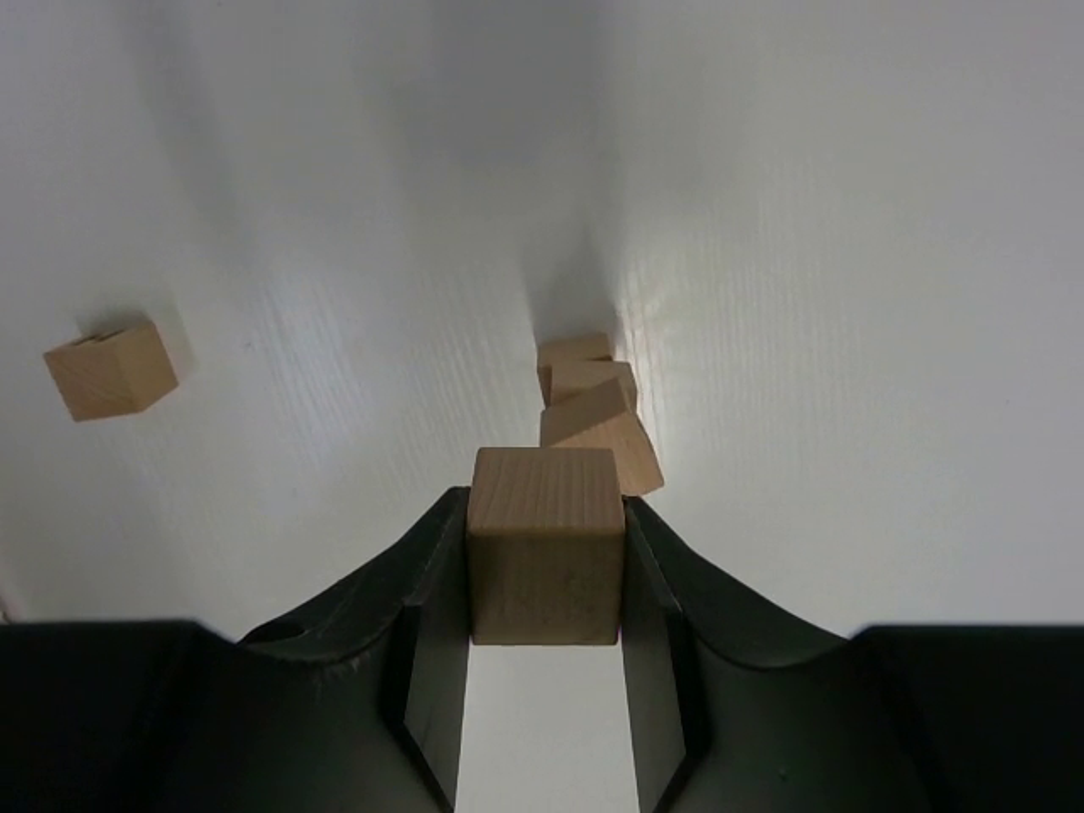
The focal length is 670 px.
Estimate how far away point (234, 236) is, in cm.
26.5
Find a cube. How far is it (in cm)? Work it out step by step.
Pixel: (544, 512)
Opposite edges: (546, 449), (546, 644)
Span in the image = 644 - 449 = 195 px
Physical span: about 4.0 cm
Depth = focal length * physical span / span in the image = 670 * 4.0 / 195 = 13.7 cm
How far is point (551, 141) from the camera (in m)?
0.252
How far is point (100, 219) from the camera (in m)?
0.262
